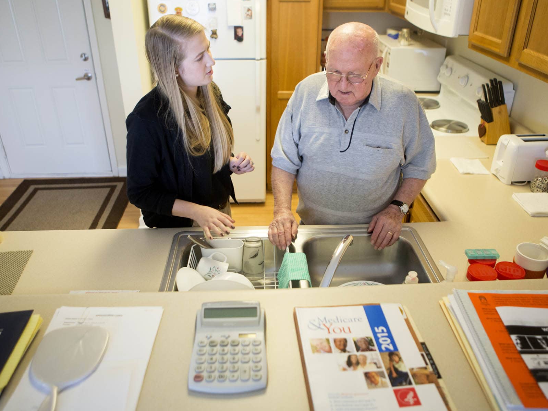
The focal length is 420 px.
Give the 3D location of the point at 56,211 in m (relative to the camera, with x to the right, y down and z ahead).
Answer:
(-1.70, 0.05, 3.31)

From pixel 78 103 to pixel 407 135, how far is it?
305 centimetres

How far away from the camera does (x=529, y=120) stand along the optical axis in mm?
2095

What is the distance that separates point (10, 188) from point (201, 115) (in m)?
2.95

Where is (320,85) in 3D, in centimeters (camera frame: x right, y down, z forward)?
(16, -42, 149)

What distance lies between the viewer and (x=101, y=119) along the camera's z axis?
3649 mm

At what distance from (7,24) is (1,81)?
448mm

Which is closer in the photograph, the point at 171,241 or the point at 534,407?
the point at 534,407

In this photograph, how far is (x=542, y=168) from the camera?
5.51 feet

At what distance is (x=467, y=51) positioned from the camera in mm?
2719

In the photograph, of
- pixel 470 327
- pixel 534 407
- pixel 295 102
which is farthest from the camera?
pixel 295 102

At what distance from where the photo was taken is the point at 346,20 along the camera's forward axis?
139 inches

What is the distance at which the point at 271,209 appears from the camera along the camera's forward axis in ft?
11.3

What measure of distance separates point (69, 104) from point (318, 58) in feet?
6.95

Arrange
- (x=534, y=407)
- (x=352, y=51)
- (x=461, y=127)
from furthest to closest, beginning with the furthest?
(x=461, y=127)
(x=352, y=51)
(x=534, y=407)

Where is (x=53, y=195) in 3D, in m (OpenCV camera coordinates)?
(-1.83, -0.08, 3.53)

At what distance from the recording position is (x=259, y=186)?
3409 millimetres

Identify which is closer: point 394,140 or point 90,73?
point 394,140

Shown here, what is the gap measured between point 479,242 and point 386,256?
0.29 meters

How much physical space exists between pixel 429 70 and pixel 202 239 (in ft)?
7.71

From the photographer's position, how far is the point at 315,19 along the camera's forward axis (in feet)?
9.80

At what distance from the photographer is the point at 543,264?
1070 mm

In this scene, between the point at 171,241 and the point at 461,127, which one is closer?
the point at 171,241
